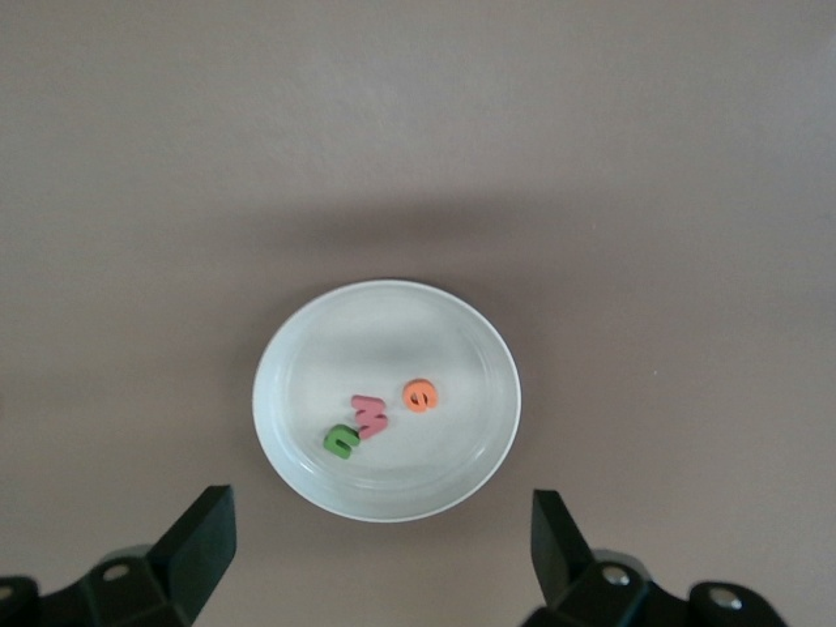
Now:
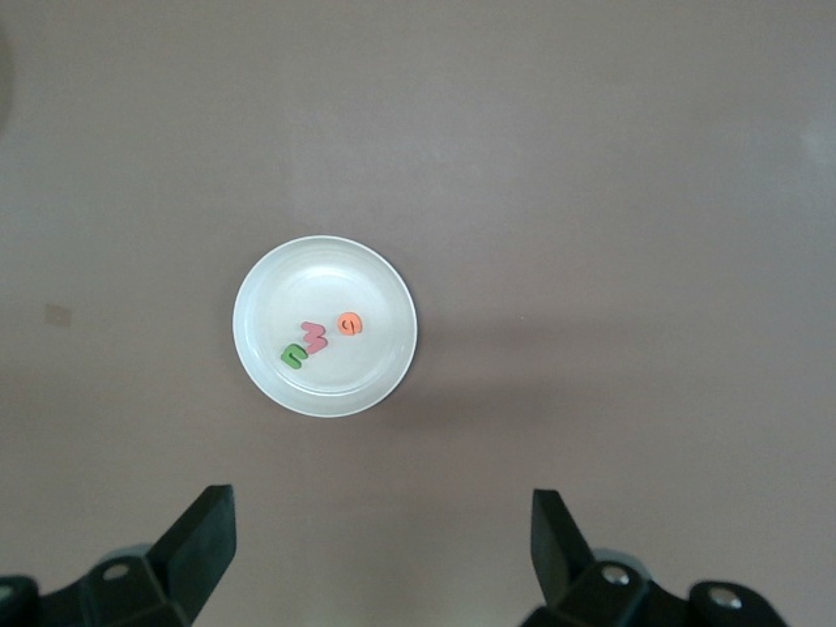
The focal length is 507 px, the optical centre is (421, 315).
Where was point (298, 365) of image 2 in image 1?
[347, 453]
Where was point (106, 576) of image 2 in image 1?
on the gripper
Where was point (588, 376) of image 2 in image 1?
[737, 440]
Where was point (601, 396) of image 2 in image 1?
[751, 463]
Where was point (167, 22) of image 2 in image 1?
out of view
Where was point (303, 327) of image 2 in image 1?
[353, 402]
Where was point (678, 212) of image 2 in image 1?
out of view
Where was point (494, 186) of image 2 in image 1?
[632, 189]
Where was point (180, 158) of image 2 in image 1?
[144, 161]
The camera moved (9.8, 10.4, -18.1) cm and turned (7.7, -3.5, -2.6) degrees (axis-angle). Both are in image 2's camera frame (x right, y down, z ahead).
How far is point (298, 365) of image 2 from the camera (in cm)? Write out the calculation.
Match in image 1: (347, 453)
Lens distortion: small
With the camera's turn undone = (347, 453) rotated by (-7.7, 3.5, 2.6) degrees = (368, 525)
Shift in y = 525 - 365 = 160 px
Pixels from centre = 525 - 315 = 210 px
Depth = (focal length · move down - pixels from centre · move ahead) / shift = (507 · 10.4 - 210 · (-18.1)) / 160 = (5272.8 - (-3801)) / 160 = 9073.8 / 160 = 56.7 cm
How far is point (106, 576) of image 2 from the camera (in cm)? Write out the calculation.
Match in image 1: it moves with the camera, so can't triangulate
Estimated depth ≈ 10.3 cm
